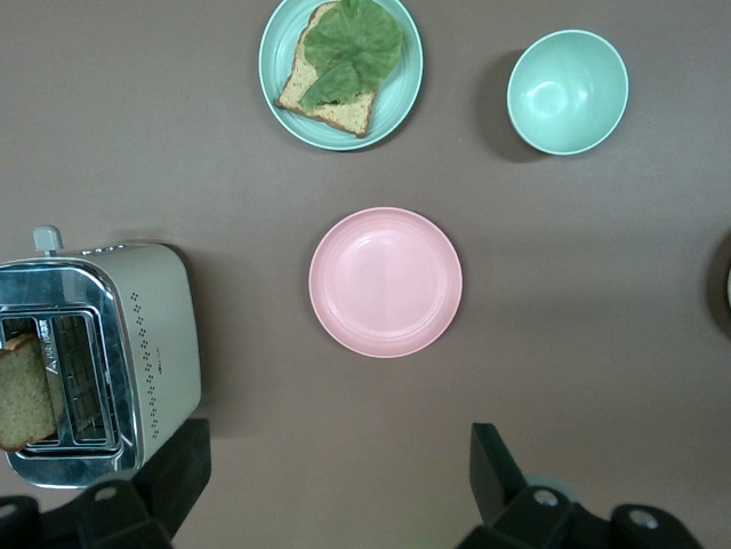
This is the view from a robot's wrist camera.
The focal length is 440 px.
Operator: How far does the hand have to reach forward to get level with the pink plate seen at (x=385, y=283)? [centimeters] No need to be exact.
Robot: approx. 44 cm
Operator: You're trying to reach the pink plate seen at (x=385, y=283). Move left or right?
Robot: right
